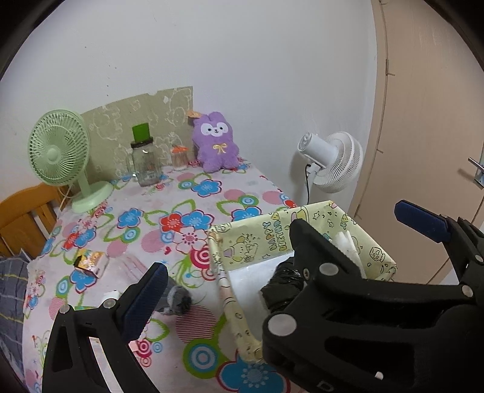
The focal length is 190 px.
Prompt: how wide would u say the purple plush rabbit seen at (215,141) is
Give it in mm.
Response: 122 mm

Prompt: Give me the range from the camera to the floral tablecloth seen at (181,212). Give it in mm.
Response: 411 mm

Prompt: How far apart are the white floor fan seen at (333,160) and the purple plush rabbit seen at (215,141) in real space, point to point? Give it in mm.
Response: 476 mm

Prompt: Not the pixel distance, the real one: how far is the floral tablecloth seen at (181,212) from the small orange-lidded jar seen at (178,157)? Give it in mm.
Response: 248 mm

